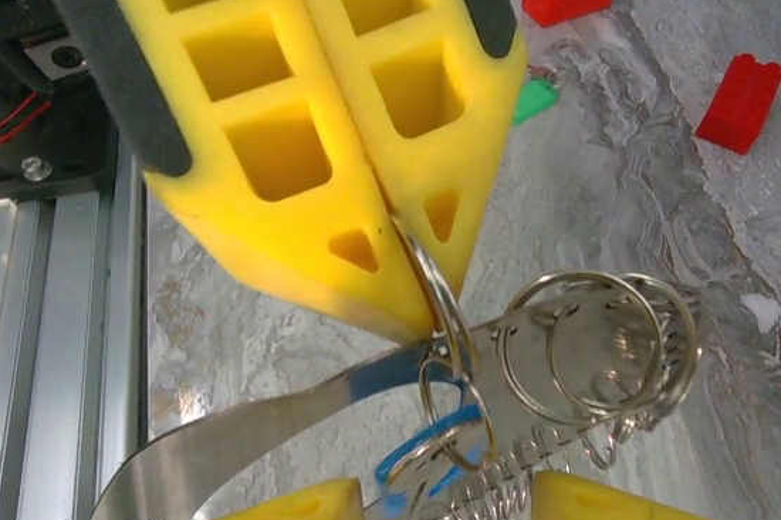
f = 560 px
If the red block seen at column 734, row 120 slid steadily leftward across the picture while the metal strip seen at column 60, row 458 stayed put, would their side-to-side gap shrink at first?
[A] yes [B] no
A
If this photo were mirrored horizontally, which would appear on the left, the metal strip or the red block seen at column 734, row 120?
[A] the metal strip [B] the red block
B
